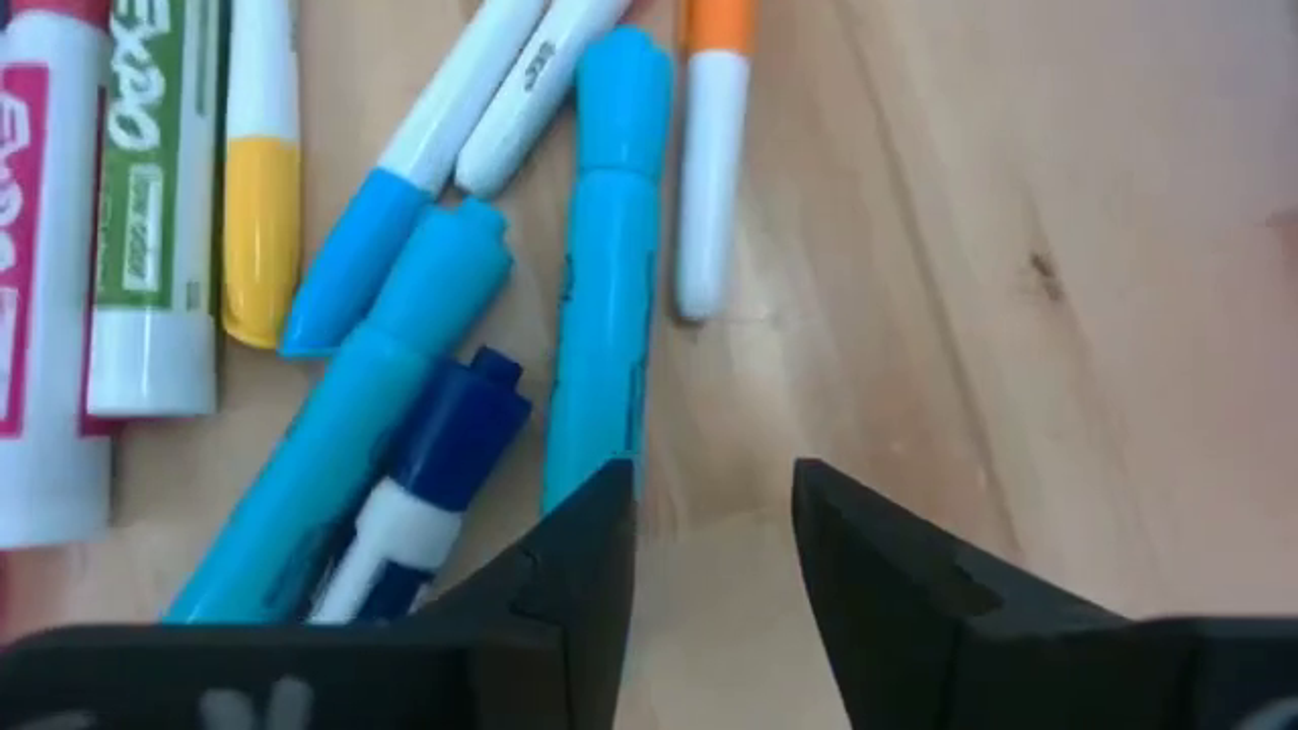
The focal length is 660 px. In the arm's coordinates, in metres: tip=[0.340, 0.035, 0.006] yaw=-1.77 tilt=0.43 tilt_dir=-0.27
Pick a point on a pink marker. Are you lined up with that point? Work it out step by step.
Pink marker: at (55, 37)
Where the gripper would land: (702, 470)
Error right in the image ≈ -0.115 m
Error up in the image ≈ 0.077 m
Image right, in the arm's axes = (cos(yaw), sin(yaw)) = (cos(-1.77), sin(-1.77)) = (-0.198, -0.980)
Image up, in the arm's axes = (-sin(yaw), cos(yaw)) = (0.980, -0.198)
Move = error right × image right + error up × image up = -0.115 × (-0.198, -0.980) + 0.077 × (0.980, -0.198) = (0.098, 0.097) m
Goal = tip + move = (0.340, 0.035) + (0.098, 0.097) = (0.438, 0.132) m
Length of the move = √(0.098² + 0.097²) = 0.138 m
Lined up (within 0.02 m)? 0.138 ≥ 0.02, so no
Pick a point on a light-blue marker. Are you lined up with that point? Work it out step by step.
Light-blue marker: at (623, 71)
Where the gripper would land: (702, 470)
Error right in the image ≈ -0.015 m
Error up in the image ≈ 0.074 m
Image right, in the arm's axes = (cos(yaw), sin(yaw)) = (cos(-1.77), sin(-1.77)) = (-0.198, -0.980)
Image up, in the arm's axes = (-sin(yaw), cos(yaw)) = (0.980, -0.198)
Move = error right × image right + error up × image up = -0.015 × (-0.198, -0.980) + 0.074 × (0.980, -0.198) = (0.075, 0.000) m
Goal = tip + move = (0.340, 0.035) + (0.075, 0.000) = (0.415, 0.035) m
Length of the move = √(0.075² + 0.000²) = 0.075 m
Lined up (within 0.02 m)? 0.075 ≥ 0.02, so no
